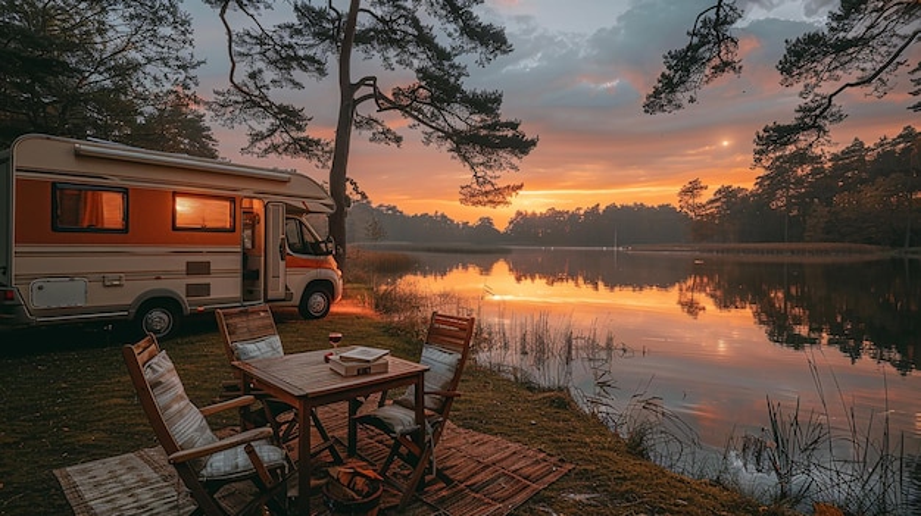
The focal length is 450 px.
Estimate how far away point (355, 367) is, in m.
2.816
